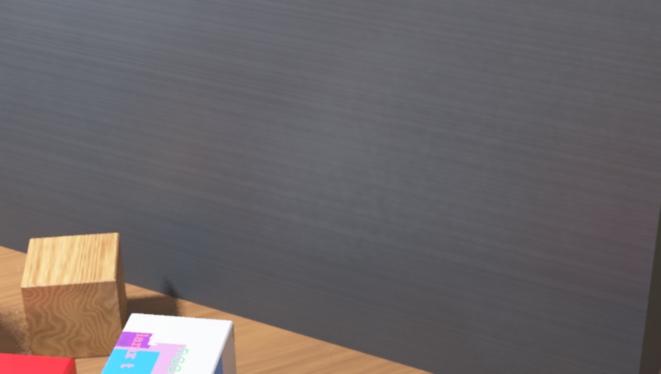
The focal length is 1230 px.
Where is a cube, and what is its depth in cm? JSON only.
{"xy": [74, 295], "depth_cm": 54.3}
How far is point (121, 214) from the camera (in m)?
0.595
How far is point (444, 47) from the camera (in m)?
0.471
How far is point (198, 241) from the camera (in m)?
0.578
